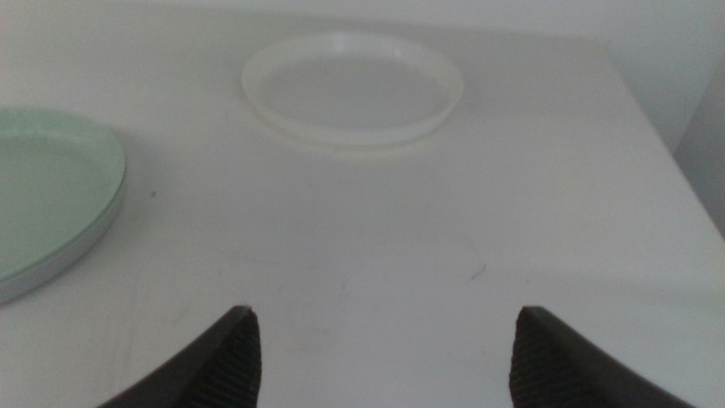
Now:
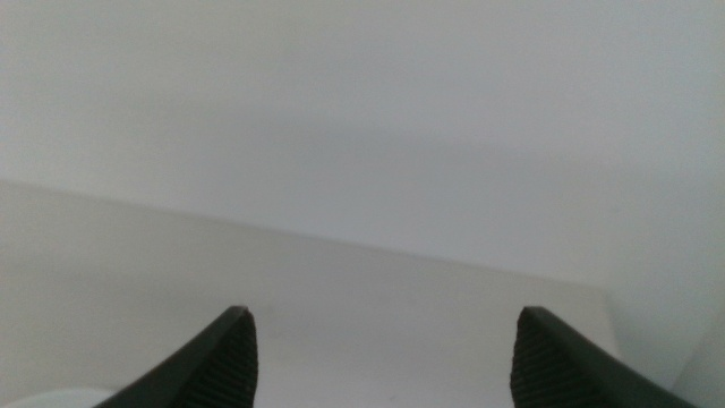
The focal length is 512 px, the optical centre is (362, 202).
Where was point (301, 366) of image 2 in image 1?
[277, 98]
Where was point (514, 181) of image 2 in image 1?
out of view
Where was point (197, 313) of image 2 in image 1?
[152, 64]
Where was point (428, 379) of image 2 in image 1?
[422, 102]
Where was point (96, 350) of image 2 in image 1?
[35, 95]
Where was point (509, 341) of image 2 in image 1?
[508, 76]
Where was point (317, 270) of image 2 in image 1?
[289, 33]
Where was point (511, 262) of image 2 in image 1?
[504, 21]
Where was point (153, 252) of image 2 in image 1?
[97, 24]
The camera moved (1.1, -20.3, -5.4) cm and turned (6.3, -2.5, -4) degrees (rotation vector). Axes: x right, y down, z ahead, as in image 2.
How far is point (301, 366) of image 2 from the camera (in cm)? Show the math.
Match in image 1: (277, 98)
Lens distortion: small
With the camera's turn undone = (277, 98) rotated by (-6.3, 2.5, 4) degrees = (306, 151)
Shift in y = 151 - 366 = -215 px
Pixels from centre = 151 - 202 = -51 px
Depth = (focal length * move down - pixels from centre * move ahead) / shift = (512 * (-20.3) - (-51) * (-5.4)) / (-215) = (-10393.6 - 275.4) / (-215) = -10669 / (-215) = 49.6 cm
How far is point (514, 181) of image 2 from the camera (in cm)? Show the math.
Match in image 1: out of view, so can't triangulate
Depth: about 59.8 cm
